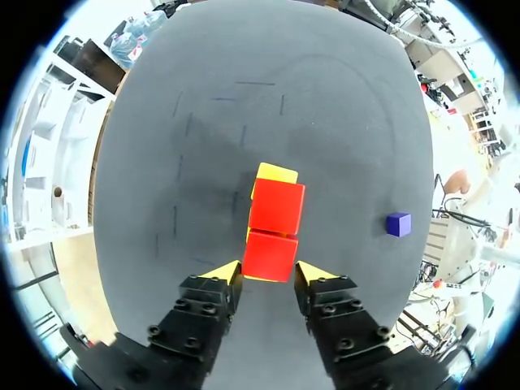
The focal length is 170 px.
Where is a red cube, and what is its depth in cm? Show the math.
Pixel: (277, 206)
Edge pixels: (273, 232), (280, 181)
Apparent size = √((280 - 273)² + (232 - 181)²) = 51 px
Actual size ≈ 3.0 cm
Distance = focal length · actual size / apparent size = 170 · 3.0 / 51 = 10.0 cm
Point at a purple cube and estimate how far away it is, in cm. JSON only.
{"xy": [398, 221], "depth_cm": 19.7}
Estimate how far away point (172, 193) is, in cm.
21.3
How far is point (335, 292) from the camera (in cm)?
6.7
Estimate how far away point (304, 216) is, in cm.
21.9
